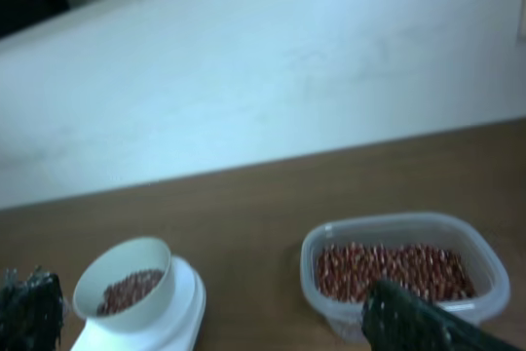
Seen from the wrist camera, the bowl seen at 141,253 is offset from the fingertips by 10.4 cm to the left.
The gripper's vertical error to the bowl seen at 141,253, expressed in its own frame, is 19.9 cm down.
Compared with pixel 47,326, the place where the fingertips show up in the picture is higher.
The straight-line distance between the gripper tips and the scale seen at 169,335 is 29.0 cm.
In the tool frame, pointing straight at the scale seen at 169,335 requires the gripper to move down.
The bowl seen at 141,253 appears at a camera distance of 42.0 cm.
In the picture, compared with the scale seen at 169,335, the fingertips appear higher.
